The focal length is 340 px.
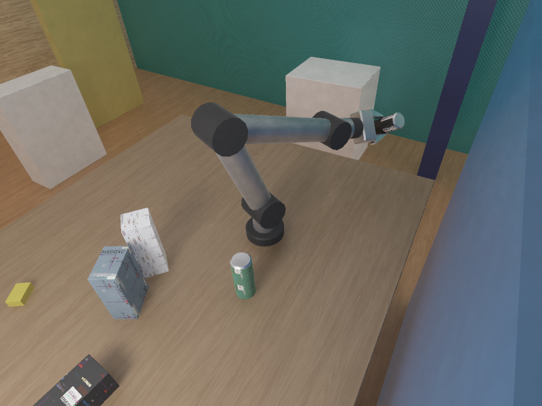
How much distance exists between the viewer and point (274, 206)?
0.945 m

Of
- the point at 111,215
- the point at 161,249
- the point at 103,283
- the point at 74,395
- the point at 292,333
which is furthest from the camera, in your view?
the point at 111,215

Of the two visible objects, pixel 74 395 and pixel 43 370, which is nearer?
pixel 74 395

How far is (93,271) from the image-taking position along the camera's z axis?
2.519 feet

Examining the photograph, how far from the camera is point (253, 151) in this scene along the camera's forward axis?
4.658 feet

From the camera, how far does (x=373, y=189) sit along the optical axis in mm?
1202

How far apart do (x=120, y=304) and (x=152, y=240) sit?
16.7cm

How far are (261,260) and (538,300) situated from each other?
813mm

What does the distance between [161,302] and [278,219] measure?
1.271 feet

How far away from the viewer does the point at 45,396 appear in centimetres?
66.8

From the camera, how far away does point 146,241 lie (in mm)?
876

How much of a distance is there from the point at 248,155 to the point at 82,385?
23.29 inches

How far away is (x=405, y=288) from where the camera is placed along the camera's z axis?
1.783 m

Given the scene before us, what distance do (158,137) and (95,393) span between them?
3.624 ft

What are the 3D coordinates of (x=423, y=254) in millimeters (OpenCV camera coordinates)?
(866, 295, 1944)

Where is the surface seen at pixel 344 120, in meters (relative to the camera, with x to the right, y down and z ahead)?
(0.225, -0.254, 1.044)

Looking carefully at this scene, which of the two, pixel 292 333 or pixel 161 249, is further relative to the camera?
pixel 161 249

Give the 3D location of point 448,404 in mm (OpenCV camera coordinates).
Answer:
(146, 166, 280)

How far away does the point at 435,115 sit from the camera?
2.166m

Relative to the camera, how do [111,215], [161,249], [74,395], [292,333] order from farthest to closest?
[111,215] → [161,249] → [292,333] → [74,395]

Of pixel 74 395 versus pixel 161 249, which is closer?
pixel 74 395

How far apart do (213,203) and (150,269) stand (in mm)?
332

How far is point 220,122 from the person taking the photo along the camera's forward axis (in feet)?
2.287
